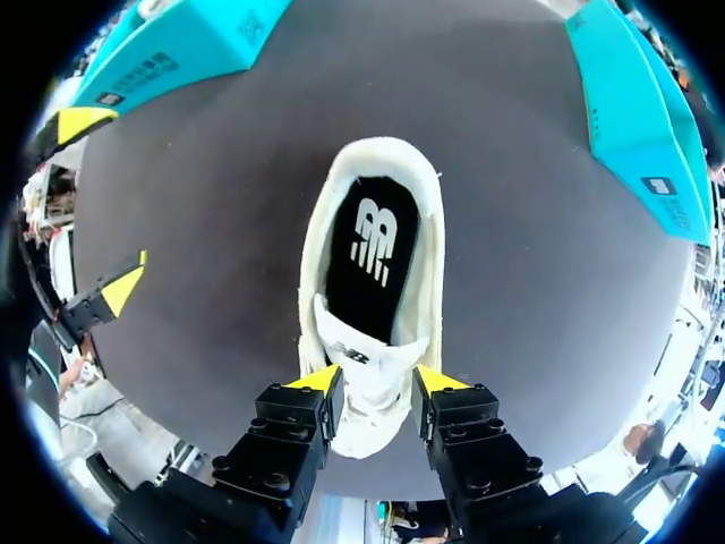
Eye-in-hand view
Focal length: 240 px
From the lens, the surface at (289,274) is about 21.3 centimeters away.
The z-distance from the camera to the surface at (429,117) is 17.8 centimeters.
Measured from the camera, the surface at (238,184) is 19.0 centimeters away.
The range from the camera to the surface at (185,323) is 22.6 centimeters.
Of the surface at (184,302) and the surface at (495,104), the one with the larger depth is the surface at (184,302).
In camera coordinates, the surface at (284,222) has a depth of 20.1 centimeters.
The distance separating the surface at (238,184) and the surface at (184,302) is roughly 15.9 centimeters.
